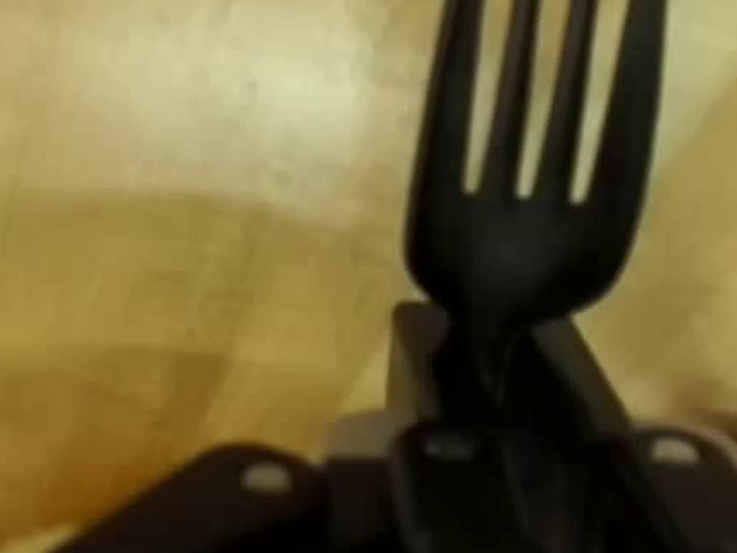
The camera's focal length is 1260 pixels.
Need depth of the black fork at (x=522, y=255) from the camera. 15.3 cm.
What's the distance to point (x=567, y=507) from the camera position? 14.6 cm.
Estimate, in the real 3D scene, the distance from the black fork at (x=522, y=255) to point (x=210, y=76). 7.0 cm.
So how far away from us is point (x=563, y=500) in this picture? 14.7 cm.
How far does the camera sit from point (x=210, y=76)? 20.0 cm.
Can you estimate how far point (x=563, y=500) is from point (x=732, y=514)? 3.1 cm.
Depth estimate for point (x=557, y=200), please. 15.3 cm.
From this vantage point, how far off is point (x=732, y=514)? 11.9 cm.
